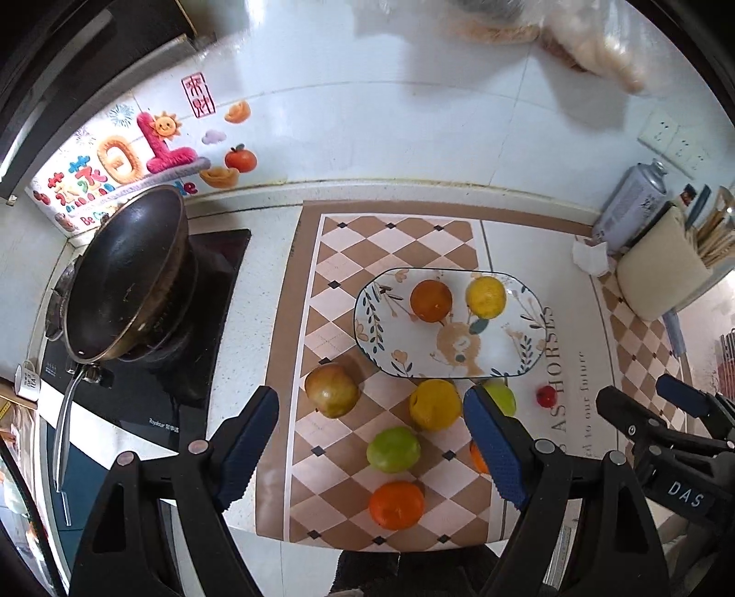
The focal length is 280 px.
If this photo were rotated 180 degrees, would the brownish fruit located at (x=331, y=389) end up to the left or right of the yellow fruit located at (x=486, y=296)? Right.
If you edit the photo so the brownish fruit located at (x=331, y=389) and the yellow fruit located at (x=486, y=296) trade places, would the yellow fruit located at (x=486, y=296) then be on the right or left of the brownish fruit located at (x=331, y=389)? Left.
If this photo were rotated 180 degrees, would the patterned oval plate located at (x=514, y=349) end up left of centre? Yes.
